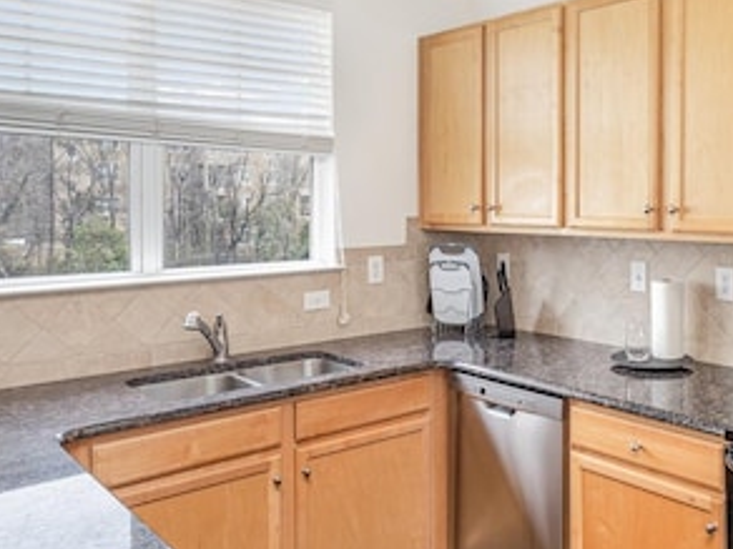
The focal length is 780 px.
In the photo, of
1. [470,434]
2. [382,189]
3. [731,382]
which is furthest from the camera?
[382,189]

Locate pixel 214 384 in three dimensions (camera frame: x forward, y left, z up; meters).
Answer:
(2.97, 0.52, -0.38)

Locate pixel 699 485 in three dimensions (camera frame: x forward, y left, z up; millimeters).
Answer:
(2083, -922, -585)

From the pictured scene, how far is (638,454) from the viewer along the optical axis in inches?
88.5

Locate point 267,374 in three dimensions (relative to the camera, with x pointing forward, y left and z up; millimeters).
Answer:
(3118, 354, -372)

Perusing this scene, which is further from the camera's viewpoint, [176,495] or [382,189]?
[382,189]

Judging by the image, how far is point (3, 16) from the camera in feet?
8.68

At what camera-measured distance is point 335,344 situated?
331 centimetres

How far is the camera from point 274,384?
9.31 feet

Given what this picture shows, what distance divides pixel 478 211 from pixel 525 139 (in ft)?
1.33

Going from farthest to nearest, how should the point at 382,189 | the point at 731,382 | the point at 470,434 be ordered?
the point at 382,189, the point at 470,434, the point at 731,382

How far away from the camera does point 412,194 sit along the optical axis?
3573 millimetres

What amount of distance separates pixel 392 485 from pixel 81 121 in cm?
166

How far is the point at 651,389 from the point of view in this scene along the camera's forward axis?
2.35m

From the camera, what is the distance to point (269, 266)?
10.8 ft

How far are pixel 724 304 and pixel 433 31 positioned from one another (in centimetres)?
185

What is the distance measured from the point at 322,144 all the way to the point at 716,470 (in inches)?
79.6

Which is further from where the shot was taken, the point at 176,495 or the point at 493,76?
the point at 493,76

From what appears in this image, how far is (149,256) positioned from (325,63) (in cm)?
105

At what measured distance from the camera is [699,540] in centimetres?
211

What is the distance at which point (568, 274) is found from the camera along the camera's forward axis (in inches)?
126

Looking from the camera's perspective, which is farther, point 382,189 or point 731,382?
point 382,189

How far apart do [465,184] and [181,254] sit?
3.80 ft
